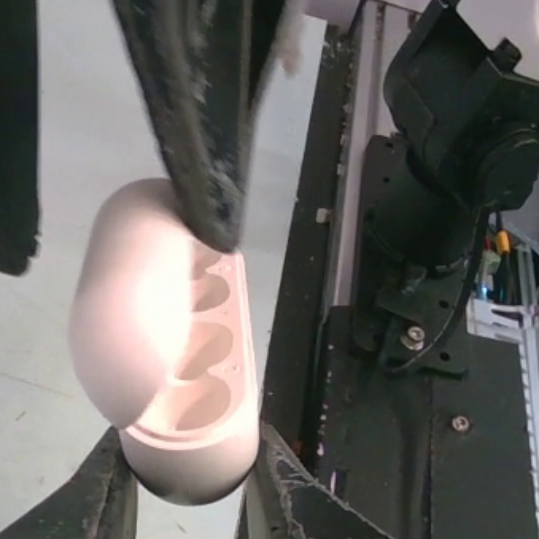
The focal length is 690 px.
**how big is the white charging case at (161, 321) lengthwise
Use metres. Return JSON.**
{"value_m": 0.060}

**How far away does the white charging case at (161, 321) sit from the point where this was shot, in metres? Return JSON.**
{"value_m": 0.107}

